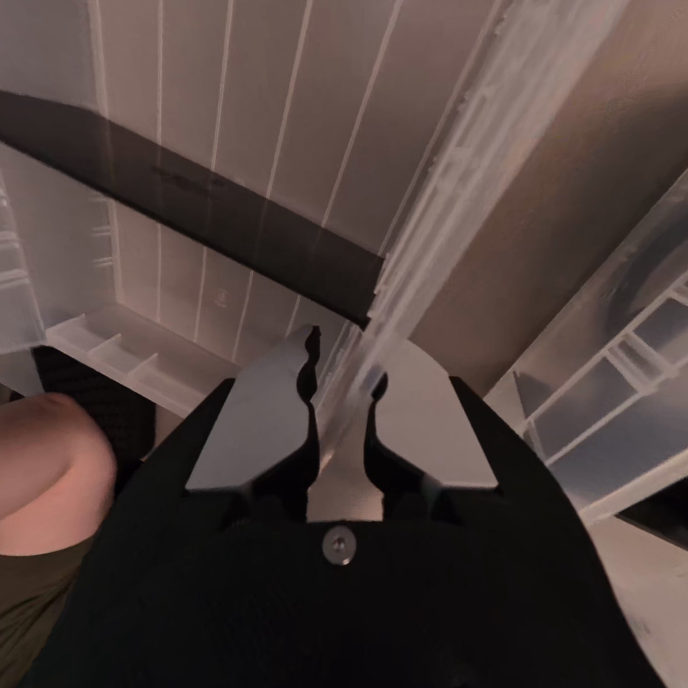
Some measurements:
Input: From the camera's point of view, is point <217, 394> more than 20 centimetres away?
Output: no
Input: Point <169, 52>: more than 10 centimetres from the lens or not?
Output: yes
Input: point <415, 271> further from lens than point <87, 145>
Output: no
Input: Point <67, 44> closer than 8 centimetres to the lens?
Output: no
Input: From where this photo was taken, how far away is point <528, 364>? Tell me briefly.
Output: Approximately 15.3 centimetres.
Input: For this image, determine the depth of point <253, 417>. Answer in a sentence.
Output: I'd say 8.0 centimetres.
